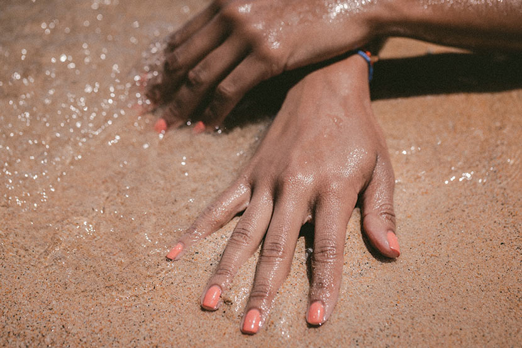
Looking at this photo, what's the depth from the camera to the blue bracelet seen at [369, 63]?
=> Approx. 0.295 m
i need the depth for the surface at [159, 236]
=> Approx. 0.242 m
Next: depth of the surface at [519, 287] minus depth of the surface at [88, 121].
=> Approx. -0.078 m
